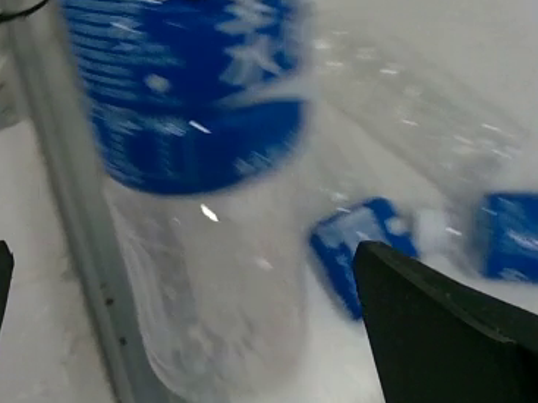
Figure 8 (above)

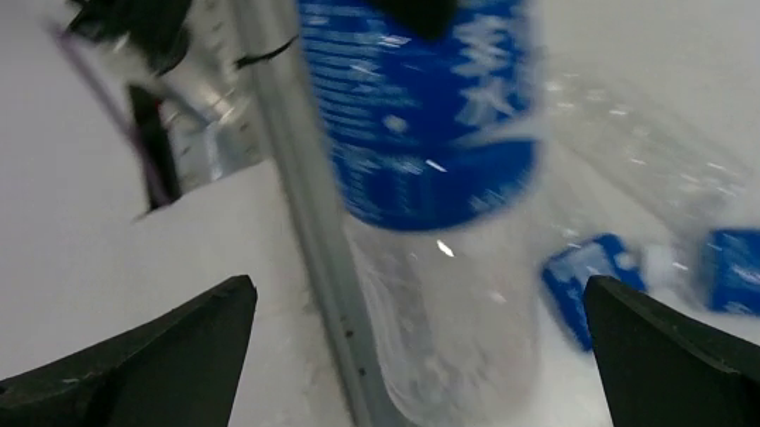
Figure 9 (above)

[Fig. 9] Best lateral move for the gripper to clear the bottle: left.
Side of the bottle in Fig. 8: right.
